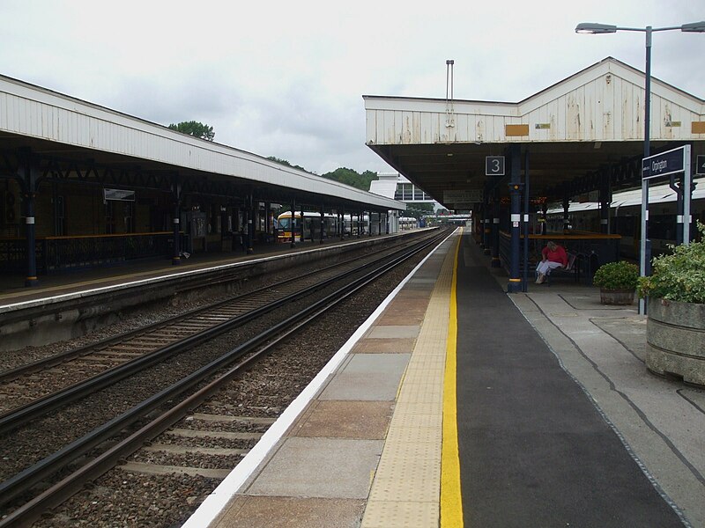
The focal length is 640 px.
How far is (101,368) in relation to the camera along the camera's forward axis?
30.0 ft

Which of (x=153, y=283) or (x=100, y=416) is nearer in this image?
(x=100, y=416)

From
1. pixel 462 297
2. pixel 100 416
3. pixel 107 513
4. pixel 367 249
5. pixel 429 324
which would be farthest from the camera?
pixel 367 249

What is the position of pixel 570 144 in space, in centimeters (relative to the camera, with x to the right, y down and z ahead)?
(538, -295, 1571)

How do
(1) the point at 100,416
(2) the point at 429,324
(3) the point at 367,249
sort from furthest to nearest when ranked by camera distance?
(3) the point at 367,249 → (2) the point at 429,324 → (1) the point at 100,416

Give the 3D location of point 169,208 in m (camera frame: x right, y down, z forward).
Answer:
(-8.64, -2.64, 30.06)

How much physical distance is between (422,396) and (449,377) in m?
0.72

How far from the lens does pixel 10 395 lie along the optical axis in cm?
773

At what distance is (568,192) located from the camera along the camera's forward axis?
32.2 meters

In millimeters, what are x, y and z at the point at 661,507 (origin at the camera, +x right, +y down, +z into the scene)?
(1820, 1435, 3750)

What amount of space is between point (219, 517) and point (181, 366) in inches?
227

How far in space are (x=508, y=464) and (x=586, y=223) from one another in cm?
3902

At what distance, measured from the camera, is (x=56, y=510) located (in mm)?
4547

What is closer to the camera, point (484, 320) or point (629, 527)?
point (629, 527)

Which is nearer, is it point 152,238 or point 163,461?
point 163,461

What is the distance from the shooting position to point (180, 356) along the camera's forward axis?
32.4ft

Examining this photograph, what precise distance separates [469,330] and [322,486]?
602 cm

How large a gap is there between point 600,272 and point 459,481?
9.45m

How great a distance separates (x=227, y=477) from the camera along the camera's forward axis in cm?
434

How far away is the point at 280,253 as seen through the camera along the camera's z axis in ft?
101

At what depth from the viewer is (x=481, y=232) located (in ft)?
150

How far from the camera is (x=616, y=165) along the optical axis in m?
21.1

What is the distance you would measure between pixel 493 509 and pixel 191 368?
6231 mm
